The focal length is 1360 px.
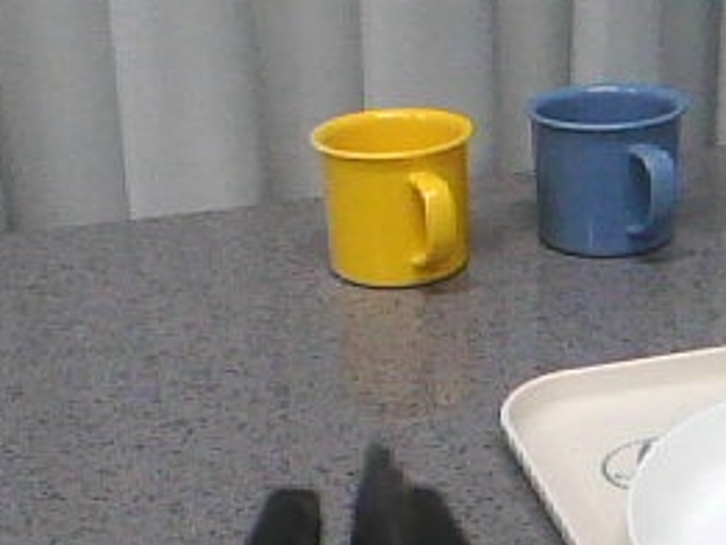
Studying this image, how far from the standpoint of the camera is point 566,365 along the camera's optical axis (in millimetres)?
560

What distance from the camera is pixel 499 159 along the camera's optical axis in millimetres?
813

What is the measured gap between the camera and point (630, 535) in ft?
1.302

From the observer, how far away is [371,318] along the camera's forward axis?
0.620m

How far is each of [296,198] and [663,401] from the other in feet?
1.103

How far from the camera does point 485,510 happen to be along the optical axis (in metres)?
0.460

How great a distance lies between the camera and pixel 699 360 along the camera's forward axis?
0.527 metres

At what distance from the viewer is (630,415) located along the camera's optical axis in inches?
20.04

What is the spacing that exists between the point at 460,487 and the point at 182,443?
0.369 ft

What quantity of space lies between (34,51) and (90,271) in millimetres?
134

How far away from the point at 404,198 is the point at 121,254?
18.1 centimetres

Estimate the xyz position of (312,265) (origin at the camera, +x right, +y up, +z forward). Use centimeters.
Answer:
(-2.5, 0.4, 68.6)

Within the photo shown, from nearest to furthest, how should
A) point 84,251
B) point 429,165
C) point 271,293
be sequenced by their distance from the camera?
point 429,165 → point 271,293 → point 84,251

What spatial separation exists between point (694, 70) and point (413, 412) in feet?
1.252

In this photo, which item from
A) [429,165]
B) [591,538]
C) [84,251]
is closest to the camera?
[591,538]

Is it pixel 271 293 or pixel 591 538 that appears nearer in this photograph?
pixel 591 538

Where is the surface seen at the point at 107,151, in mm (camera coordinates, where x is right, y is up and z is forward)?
(-145, 69, 773)

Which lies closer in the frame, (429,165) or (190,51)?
(429,165)

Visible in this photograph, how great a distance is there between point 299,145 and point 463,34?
0.374 feet

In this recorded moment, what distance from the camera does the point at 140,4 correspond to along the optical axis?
72.9cm

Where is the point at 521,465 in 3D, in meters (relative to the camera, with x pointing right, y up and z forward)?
(0.057, -0.069, 0.486)

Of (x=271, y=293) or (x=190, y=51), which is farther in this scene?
(x=190, y=51)

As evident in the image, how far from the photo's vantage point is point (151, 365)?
589 millimetres
